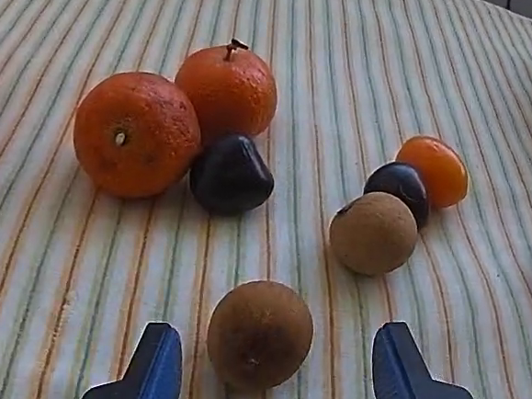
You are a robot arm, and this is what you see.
If a person described the kumquat as being to the left of the dark plum here, did they make an error?
yes

From the camera, which is not to the left of the other, the dark plum or the kumquat?
the kumquat

Suppose the picture is drawn on a screen starting at its bottom row. Which shows up first, the brown longan or the kumquat?
the brown longan

If a marble started at the brown longan and rolled straight toward the right edge of the photo, would it cross the photo's centre line?
no

